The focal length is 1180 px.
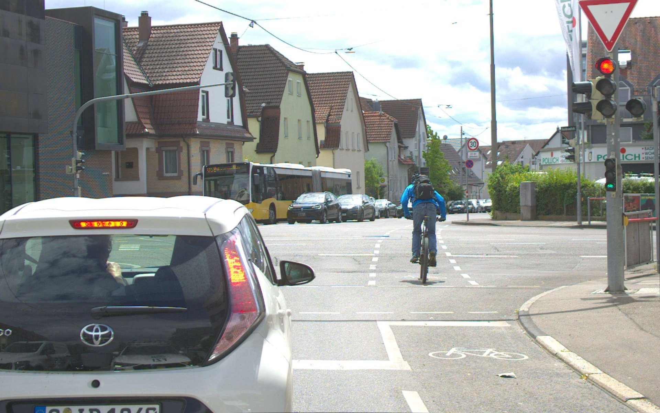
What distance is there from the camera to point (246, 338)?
5.00 metres

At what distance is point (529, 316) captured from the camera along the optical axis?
13974 mm

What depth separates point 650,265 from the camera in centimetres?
2003

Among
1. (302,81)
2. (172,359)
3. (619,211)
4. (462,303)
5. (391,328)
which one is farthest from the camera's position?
(302,81)

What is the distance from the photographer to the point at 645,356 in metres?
10.3

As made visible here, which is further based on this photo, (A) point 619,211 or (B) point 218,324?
(A) point 619,211

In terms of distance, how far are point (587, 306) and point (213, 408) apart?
34.4 feet

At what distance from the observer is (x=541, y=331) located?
12463mm

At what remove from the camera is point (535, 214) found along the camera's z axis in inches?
1915

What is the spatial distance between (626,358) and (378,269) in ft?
39.8

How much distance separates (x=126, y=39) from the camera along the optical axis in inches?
2136

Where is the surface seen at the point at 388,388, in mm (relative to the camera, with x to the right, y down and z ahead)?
(464, 1412, 9024)

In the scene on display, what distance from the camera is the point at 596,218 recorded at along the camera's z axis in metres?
45.5

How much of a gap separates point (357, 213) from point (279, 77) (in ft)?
70.0

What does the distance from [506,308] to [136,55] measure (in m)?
51.2

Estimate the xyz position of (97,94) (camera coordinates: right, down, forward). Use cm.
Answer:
(-1014, -470, 5178)

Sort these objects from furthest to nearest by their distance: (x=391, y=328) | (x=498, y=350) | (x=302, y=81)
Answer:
1. (x=302, y=81)
2. (x=391, y=328)
3. (x=498, y=350)

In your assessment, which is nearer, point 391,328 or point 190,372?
point 190,372

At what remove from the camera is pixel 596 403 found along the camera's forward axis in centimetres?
859

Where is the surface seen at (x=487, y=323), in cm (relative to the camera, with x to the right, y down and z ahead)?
(185, 138, 1363)

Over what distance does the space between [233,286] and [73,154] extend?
150 feet

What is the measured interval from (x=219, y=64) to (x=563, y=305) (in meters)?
51.1
